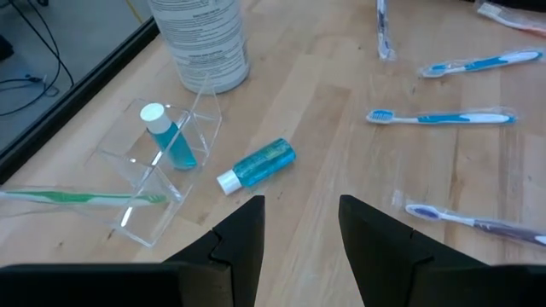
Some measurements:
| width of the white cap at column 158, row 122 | 2.0 cm |
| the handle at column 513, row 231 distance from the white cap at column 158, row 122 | 35.4 cm |
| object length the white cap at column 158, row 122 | 3.0 cm |
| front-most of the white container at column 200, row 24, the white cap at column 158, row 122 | The white cap |
